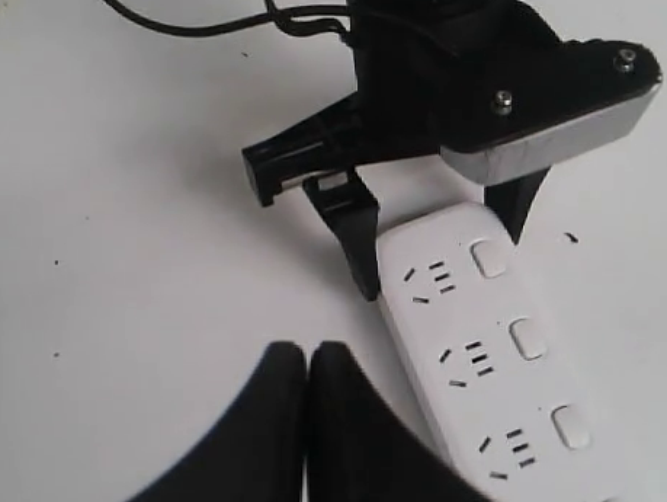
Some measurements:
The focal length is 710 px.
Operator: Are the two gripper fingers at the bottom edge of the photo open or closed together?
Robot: They are closed together, or very nearly so.
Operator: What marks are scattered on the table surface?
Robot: Small dark specks
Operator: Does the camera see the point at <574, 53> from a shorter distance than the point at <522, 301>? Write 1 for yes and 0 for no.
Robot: 1
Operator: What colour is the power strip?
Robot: The power strip is white.
